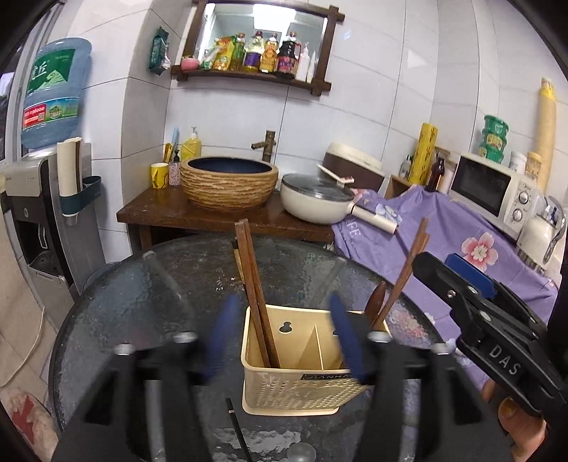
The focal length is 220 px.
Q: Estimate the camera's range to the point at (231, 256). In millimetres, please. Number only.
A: 526
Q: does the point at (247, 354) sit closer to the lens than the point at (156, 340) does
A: Yes
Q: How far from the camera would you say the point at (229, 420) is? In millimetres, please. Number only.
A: 201
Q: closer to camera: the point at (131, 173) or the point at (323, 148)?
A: point at (131, 173)
